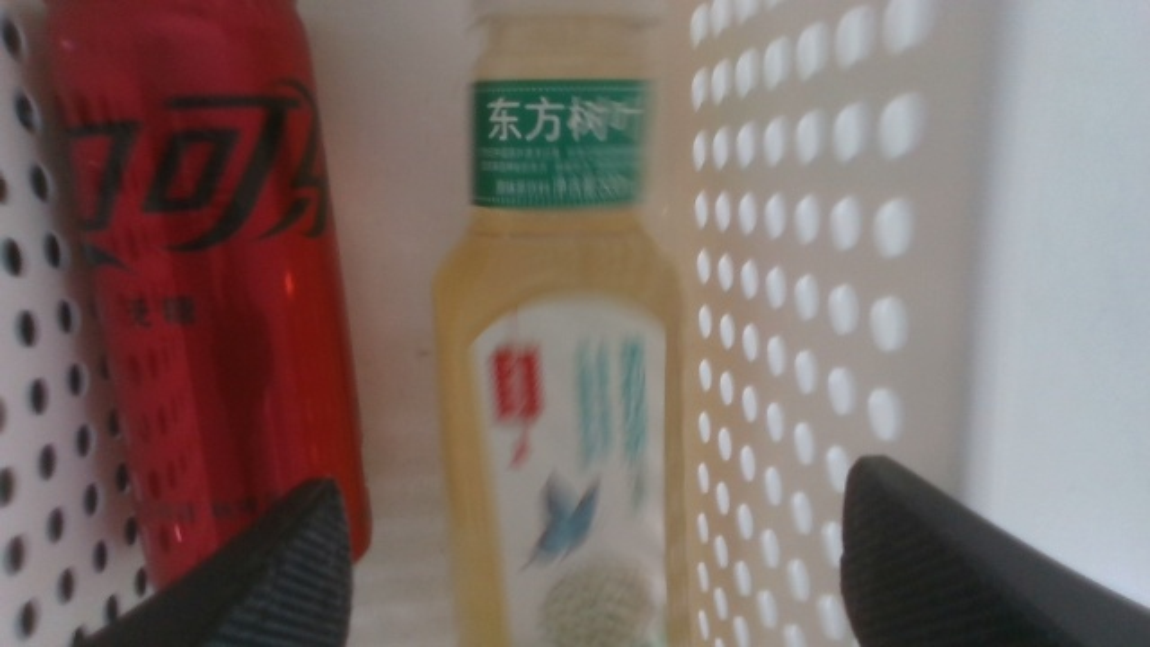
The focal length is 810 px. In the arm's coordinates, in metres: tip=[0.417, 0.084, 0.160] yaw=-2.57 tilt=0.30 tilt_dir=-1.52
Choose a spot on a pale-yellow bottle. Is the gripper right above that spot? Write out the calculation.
Pale-yellow bottle: at (561, 360)
Going straight down, the gripper lands at: (555, 443)
Offset right in the picture ≈ 0.002 m
Offset up in the picture ≈ 0.019 m
Picture right, in the arm's axes = (cos(yaw), sin(yaw)) = (cos(-2.57), sin(-2.57)) = (-0.841, -0.541)
Picture up, in the arm's axes = (-sin(yaw), cos(yaw)) = (0.541, -0.841)
Move = offset right × picture right + offset up × picture up = 0.002 × (-0.841, -0.541) + 0.019 × (0.541, -0.841) = (0.009, -0.017) m
Target = tip + move = (0.417, 0.084) + (0.009, -0.017) = (0.426, 0.067) m
Length of the move = √(0.009² + (-0.017)²) = 0.019 m
Lined up (within 0.02 m)? 0.019 < 0.02, so yes
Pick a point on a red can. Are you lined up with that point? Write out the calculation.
Red can: at (198, 270)
Going straight down, the gripper lands at: (555, 443)
Offset right in the picture ≈ -0.072 m
Offset up in the picture ≈ 0.040 m
Picture right, in the arm's axes = (cos(yaw), sin(yaw)) = (cos(-2.57), sin(-2.57)) = (-0.841, -0.541)
Picture up, in the arm's axes = (-sin(yaw), cos(yaw)) = (0.541, -0.841)
Move = offset right × picture right + offset up × picture up = -0.072 × (-0.841, -0.541) + 0.040 × (0.541, -0.841) = (0.082, 0.005) m
Target = tip + move = (0.417, 0.084) + (0.082, 0.005) = (0.499, 0.089) m
Length of the move = √(0.082² + 0.005²) = 0.082 m
Lined up (within 0.02 m)? 0.082 ≥ 0.02, so no
